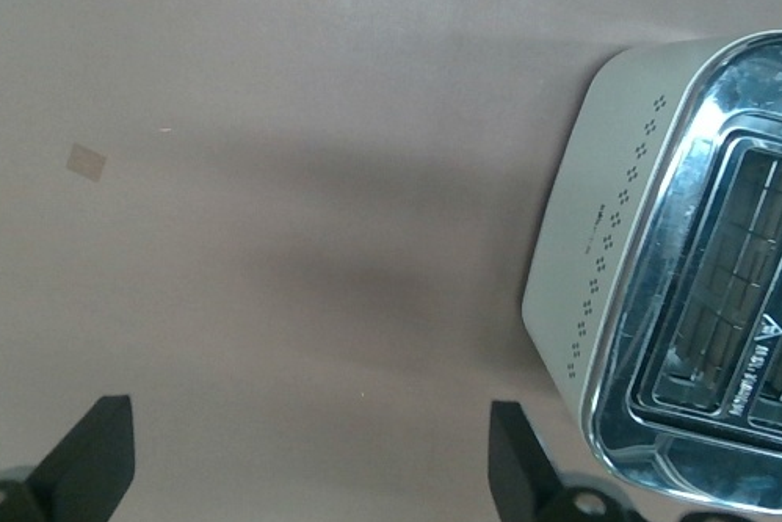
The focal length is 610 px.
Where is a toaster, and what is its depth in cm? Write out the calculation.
Location: (688, 297)
Edges: (687, 43), (687, 499)
Size in pixels = 499 - 43 = 456 px
Actual size ~ 24.6 cm
Distance = focal length * actual size / size in pixels = 610 * 24.6 / 456 = 32.9 cm
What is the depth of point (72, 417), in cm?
54.4
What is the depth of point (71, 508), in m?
0.117
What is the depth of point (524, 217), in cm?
48.4
